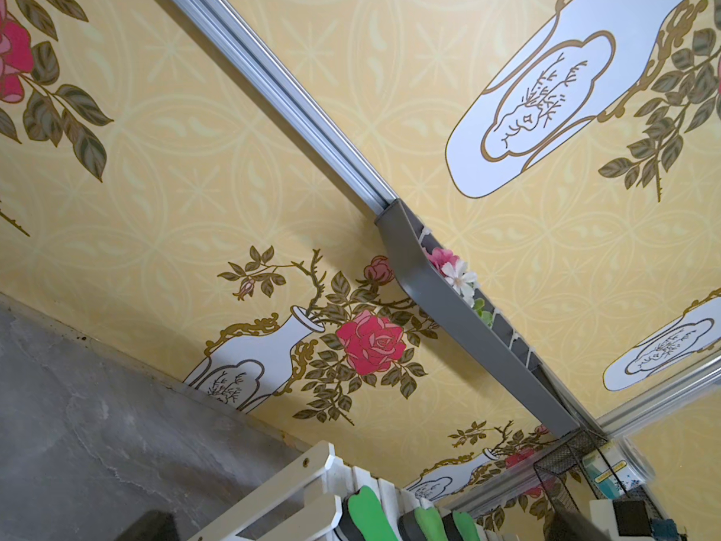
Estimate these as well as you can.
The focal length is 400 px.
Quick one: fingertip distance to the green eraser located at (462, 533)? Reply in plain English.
The green eraser located at (462, 533) sits 30 cm from the gripper's fingertips.
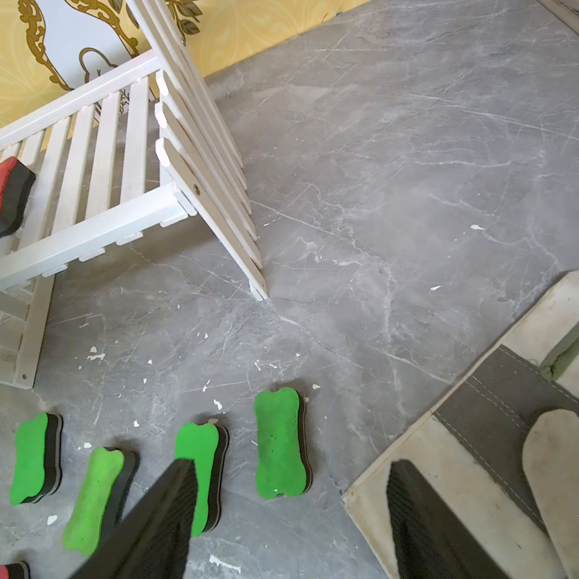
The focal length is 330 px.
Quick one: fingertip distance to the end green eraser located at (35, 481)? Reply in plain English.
The end green eraser located at (35, 481) sits 32 cm from the gripper's fingertips.
